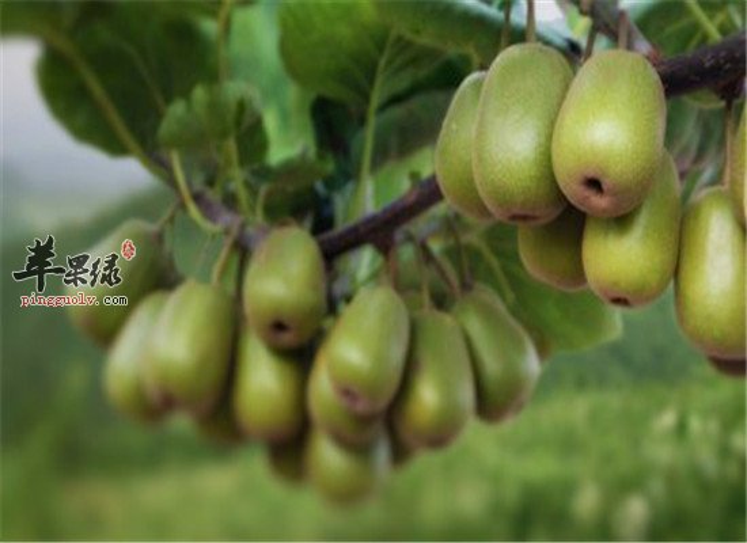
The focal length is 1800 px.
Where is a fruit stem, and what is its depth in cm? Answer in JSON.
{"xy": [727, 140], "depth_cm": 71.8}
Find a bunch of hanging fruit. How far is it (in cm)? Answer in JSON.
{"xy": [307, 363], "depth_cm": 88.5}
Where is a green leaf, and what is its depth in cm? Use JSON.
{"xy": [541, 299], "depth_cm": 88.9}
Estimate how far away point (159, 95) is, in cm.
95.0
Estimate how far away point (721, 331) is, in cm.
70.1
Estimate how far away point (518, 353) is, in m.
0.859
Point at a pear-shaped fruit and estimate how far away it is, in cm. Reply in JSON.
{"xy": [520, 133], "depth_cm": 68.3}
